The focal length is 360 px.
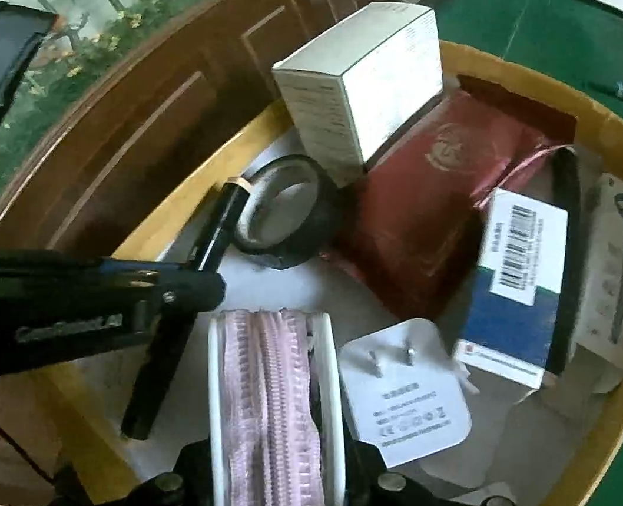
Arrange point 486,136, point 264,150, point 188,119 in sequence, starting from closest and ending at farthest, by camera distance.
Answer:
1. point 486,136
2. point 264,150
3. point 188,119

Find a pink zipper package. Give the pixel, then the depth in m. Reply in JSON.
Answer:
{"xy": [272, 380], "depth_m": 0.085}

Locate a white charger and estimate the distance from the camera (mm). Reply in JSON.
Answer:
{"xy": [407, 391], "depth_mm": 118}

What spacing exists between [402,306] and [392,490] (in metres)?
0.08

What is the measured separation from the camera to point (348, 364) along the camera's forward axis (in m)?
0.13

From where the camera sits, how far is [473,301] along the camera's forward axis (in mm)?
117

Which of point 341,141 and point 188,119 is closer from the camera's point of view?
point 341,141

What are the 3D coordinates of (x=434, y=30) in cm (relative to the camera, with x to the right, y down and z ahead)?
(7.5, -13.7, 18.1)

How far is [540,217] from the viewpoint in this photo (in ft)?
0.41

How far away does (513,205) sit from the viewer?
0.13 m

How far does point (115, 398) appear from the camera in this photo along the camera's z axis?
0.539 feet

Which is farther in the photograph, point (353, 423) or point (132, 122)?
point (132, 122)

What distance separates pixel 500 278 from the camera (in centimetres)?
11.9

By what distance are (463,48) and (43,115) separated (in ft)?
2.59

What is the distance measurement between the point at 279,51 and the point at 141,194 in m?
0.65

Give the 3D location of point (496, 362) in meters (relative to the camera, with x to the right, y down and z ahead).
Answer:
(0.063, 0.034, 0.106)

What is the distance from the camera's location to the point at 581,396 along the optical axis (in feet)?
0.37

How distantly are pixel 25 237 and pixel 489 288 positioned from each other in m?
0.81

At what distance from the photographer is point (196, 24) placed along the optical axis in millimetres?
782
